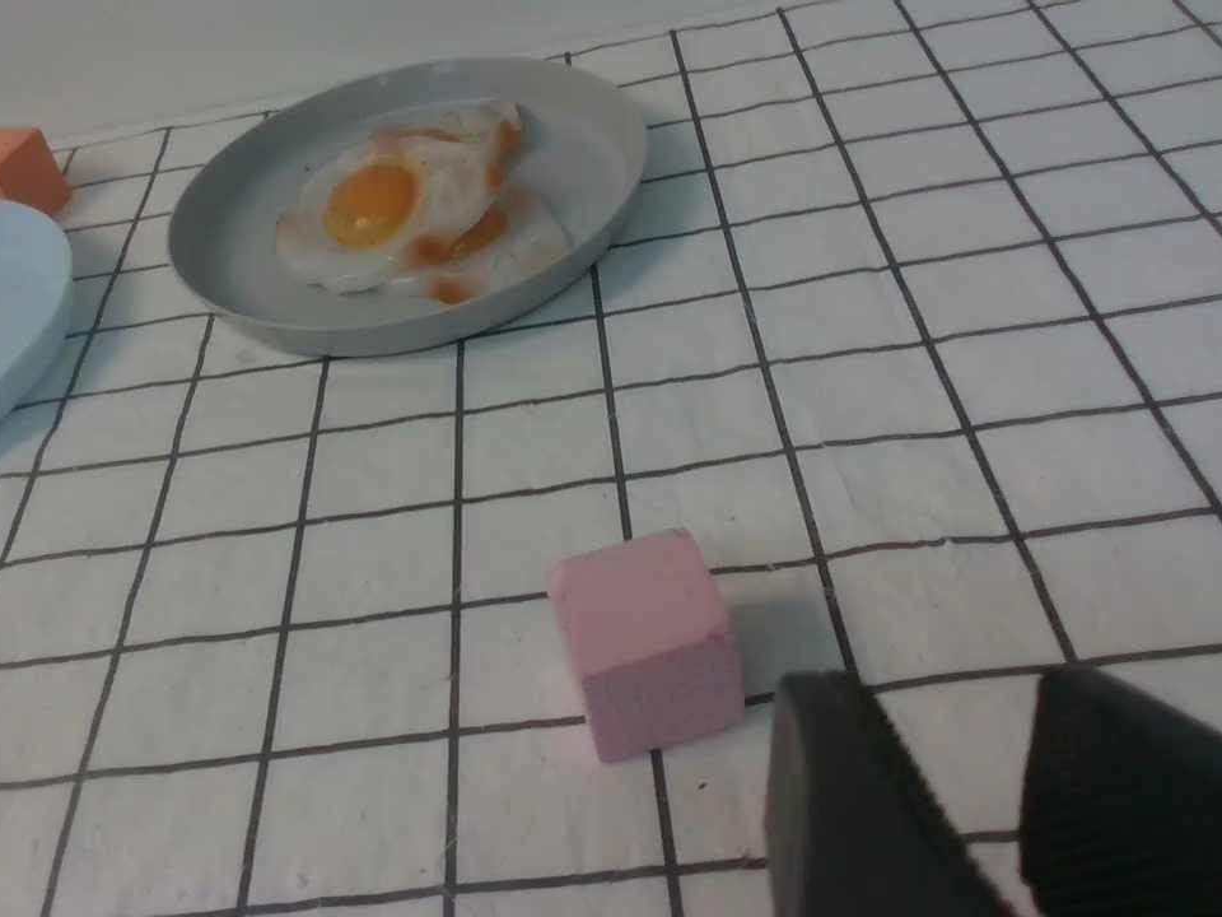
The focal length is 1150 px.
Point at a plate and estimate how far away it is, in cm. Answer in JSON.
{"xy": [581, 157], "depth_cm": 45.5}
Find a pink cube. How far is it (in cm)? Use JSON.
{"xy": [643, 619], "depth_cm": 25.4}
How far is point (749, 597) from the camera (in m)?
0.30
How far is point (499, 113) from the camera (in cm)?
48.5
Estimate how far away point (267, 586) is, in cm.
33.2
